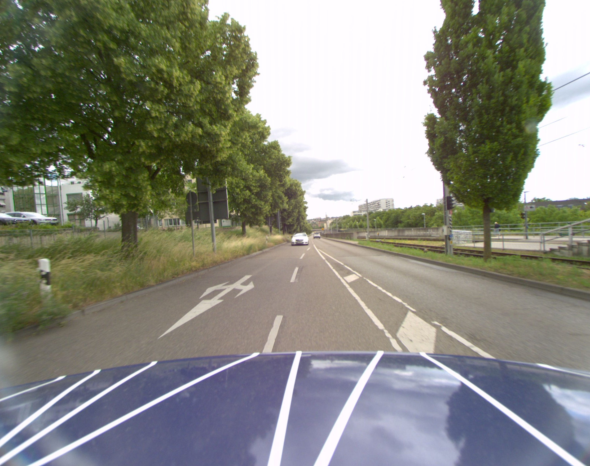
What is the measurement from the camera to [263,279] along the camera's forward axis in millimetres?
8356

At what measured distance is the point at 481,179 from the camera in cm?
820

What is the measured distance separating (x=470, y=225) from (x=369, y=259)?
1366 inches

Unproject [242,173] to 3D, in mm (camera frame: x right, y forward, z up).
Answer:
(-2250, 10506, 2557)

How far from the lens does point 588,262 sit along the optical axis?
10079mm

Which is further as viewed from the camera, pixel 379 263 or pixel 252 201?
pixel 252 201

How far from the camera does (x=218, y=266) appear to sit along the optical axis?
35.7ft

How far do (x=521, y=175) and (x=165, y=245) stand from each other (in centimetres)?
1402

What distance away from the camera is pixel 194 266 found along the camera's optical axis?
9.41 m

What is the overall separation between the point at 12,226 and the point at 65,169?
1951cm

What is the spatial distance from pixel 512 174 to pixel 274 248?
59.7 feet

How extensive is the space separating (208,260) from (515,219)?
43477mm

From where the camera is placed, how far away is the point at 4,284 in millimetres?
4352

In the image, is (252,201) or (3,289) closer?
(3,289)

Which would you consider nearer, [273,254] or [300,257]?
[300,257]

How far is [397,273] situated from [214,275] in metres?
6.95

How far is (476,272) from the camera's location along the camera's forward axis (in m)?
7.45

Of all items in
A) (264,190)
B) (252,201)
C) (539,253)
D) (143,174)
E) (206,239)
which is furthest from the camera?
(264,190)

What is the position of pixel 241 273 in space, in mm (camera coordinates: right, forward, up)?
(-2093, 9603, -1619)

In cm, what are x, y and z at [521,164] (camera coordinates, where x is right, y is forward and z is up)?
(741, 773, 224)

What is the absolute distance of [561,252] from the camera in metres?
11.5

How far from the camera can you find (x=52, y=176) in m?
6.48

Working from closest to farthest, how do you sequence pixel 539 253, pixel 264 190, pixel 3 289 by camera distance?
pixel 3 289 → pixel 539 253 → pixel 264 190
